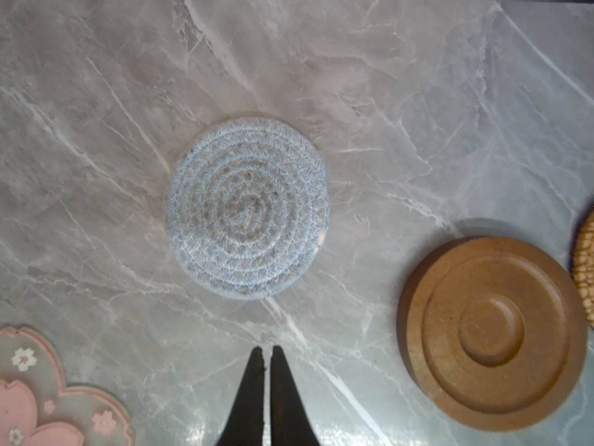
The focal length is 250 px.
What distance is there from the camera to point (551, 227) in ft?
0.607

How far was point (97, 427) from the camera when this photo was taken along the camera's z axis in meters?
0.145

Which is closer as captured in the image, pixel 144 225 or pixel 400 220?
pixel 144 225

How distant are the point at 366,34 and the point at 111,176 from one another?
0.622 ft

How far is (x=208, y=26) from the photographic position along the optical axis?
0.158 m

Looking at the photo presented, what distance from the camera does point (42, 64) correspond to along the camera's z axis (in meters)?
0.144

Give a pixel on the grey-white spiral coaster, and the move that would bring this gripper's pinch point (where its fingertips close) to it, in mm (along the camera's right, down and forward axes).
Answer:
(247,208), offset (-20, -58, 65)

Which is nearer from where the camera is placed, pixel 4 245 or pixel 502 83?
pixel 4 245

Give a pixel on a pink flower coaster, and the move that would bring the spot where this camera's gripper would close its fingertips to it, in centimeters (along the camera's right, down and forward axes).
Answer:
(16,401), offset (-16.5, 5.7, 4.5)

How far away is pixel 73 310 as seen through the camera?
145 millimetres

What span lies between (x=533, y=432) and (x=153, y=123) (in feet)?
1.012

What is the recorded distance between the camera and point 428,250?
175 millimetres

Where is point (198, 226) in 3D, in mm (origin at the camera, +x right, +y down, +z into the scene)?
(-65, 2, 155)

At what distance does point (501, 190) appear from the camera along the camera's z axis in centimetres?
18.1

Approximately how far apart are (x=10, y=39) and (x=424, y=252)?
0.303m

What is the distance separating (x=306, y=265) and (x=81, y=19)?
0.695ft

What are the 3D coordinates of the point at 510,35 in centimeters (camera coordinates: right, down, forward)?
(14.0, -11.6, 18.3)

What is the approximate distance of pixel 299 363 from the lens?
16.3 centimetres
